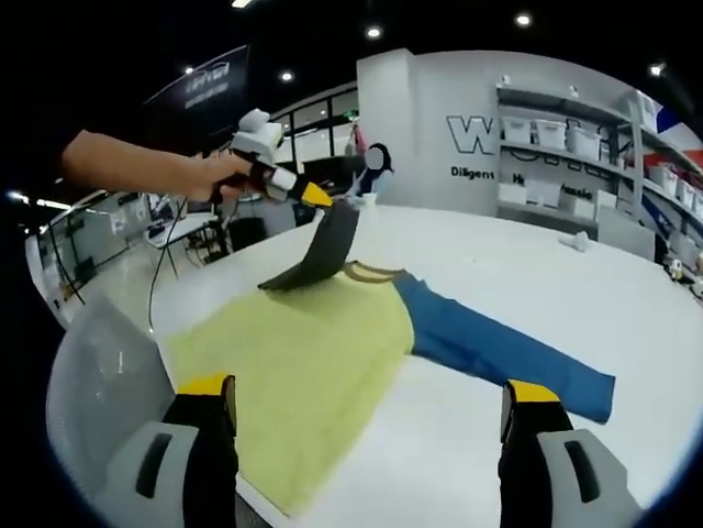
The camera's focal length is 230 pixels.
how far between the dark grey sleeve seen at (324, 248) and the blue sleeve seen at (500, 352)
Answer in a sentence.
A string stretched from the dark grey sleeve seen at (324, 248) to the blue sleeve seen at (500, 352) would measure 29.4 centimeters.
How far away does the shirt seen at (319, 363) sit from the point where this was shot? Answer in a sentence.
Measured from the camera, the shirt seen at (319, 363) is 27.7 centimeters away.
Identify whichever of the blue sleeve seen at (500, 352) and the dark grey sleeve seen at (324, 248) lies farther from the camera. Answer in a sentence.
Out of the blue sleeve seen at (500, 352) and the dark grey sleeve seen at (324, 248), the one further from the camera is the dark grey sleeve.
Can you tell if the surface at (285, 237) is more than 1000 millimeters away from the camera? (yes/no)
no
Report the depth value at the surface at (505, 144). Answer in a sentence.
Seen from the camera, the surface at (505, 144) lies at a depth of 147.6 centimeters.
